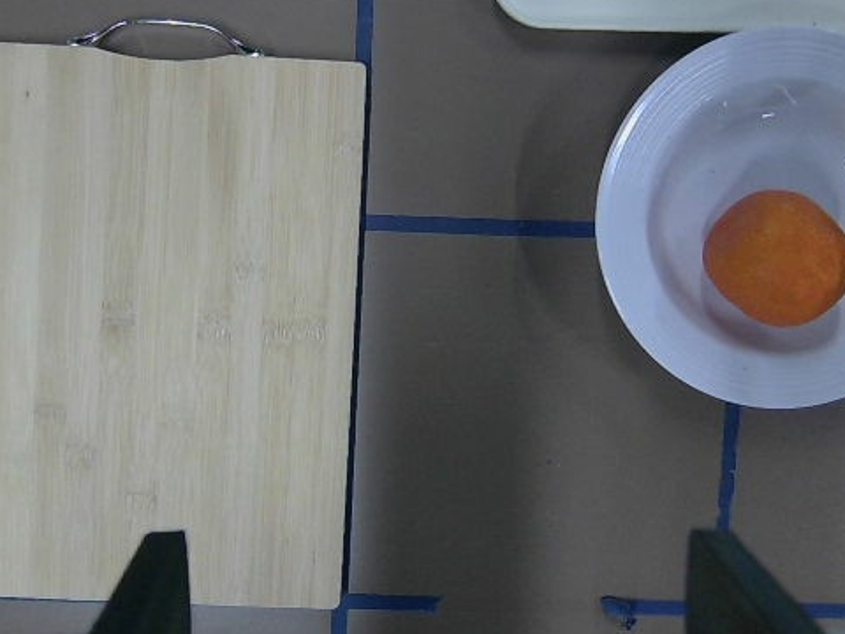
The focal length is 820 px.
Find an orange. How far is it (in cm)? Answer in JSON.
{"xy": [775, 250], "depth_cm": 45.1}
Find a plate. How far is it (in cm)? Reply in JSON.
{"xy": [807, 110], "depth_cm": 48.7}
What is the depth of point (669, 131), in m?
0.474
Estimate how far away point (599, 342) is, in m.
0.510
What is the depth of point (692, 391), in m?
0.515
